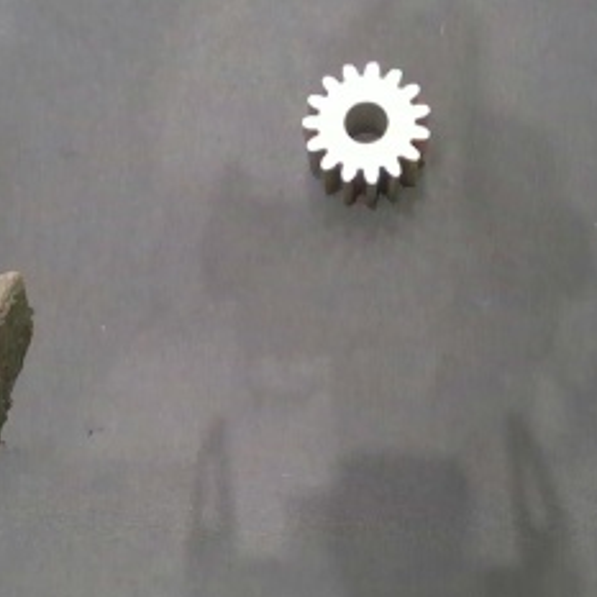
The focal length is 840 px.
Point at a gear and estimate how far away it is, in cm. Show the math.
Location: (367, 121)
Edge pixels: (337, 79), (397, 184)
Apparent size = sqrt((397 - 337)^2 + (184 - 79)^2) = 121 px
True size: about 4.1 cm
Depth = focal length * true size / apparent size = 840 * 4.1 / 121 = 28.5 cm
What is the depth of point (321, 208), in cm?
29.7
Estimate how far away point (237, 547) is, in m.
0.29
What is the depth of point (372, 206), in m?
0.29
